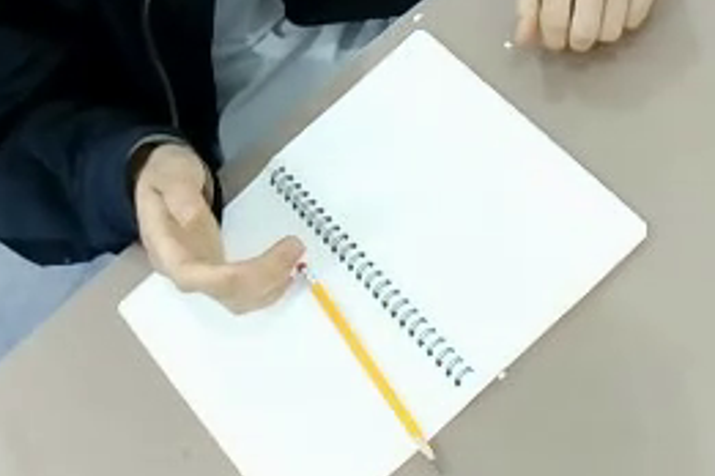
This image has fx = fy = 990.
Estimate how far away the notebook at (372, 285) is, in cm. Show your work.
Physical span ≈ 28.0 cm
Edges: (212, 435), (541, 130)
Span in pixels = √((541 - 212)² + (435 - 130)²) = 449 px
Distance = focal length · physical span / span in pixels = 990 · 28.0 / 449 = 61.7 cm
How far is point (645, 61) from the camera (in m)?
0.616
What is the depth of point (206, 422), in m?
0.606
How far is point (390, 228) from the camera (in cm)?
61.7
